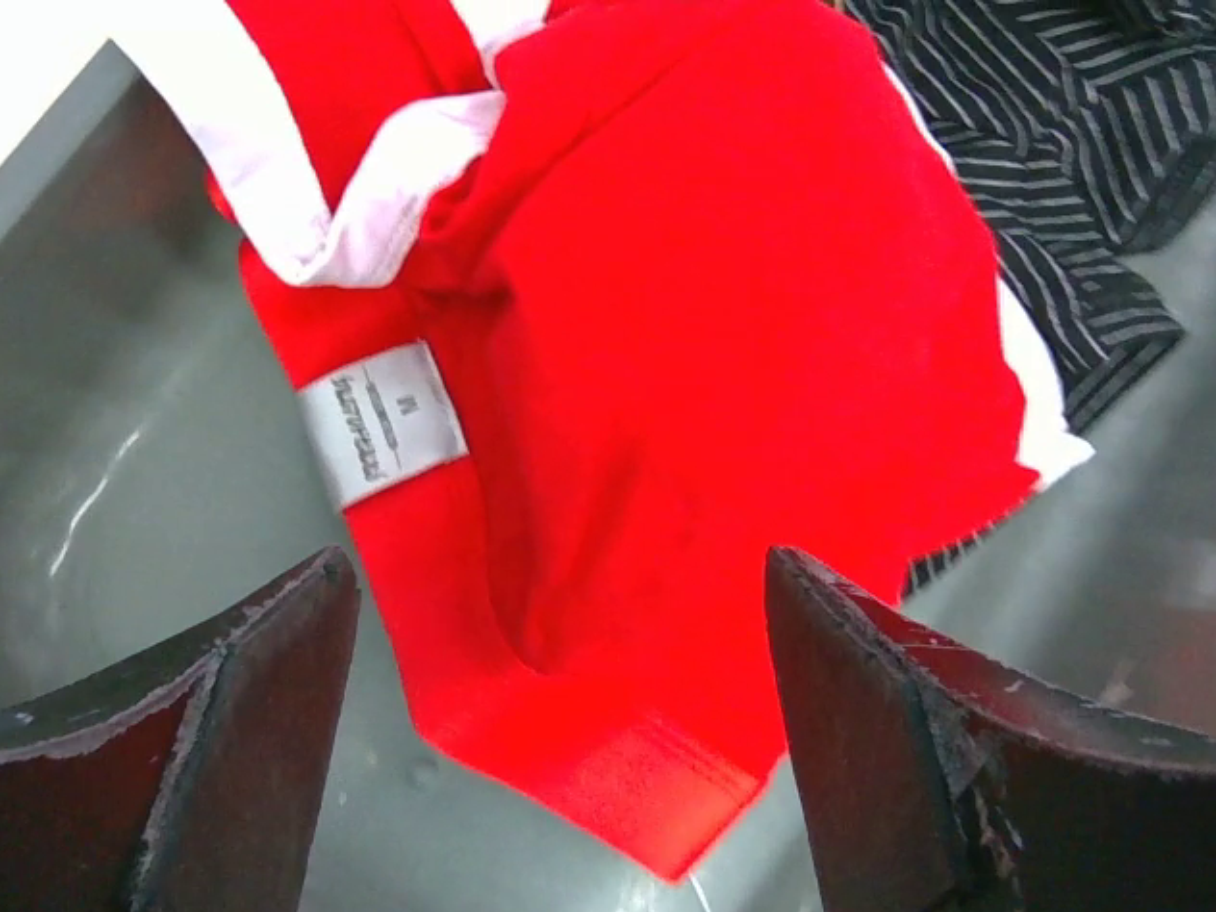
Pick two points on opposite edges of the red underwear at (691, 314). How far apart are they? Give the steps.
Physical span ~ 15.4 cm
Edges: (327, 474), (965, 194)
Span in the image = sqrt((965 - 327)**2 + (474 - 194)**2) = 697 px
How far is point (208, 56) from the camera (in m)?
0.148
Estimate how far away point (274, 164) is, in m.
0.158
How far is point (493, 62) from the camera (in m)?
0.160
